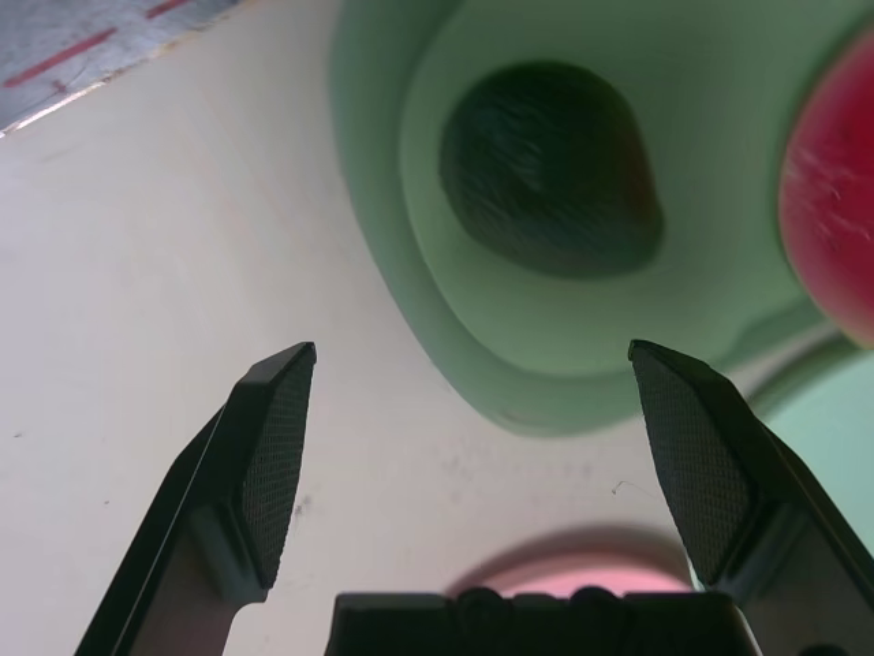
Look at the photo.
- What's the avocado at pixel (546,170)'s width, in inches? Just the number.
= 3
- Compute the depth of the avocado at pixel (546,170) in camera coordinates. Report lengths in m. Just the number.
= 0.20
